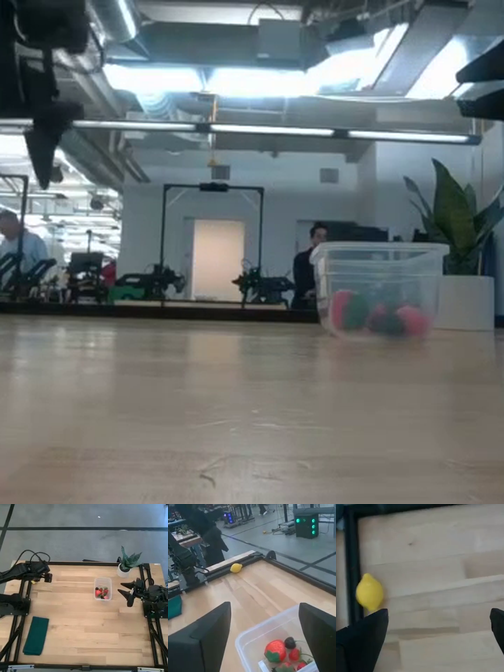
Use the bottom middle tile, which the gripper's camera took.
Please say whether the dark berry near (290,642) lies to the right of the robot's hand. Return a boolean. true
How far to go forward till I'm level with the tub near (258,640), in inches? Something like 6.3 inches.
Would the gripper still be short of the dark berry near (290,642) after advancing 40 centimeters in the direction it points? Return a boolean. false
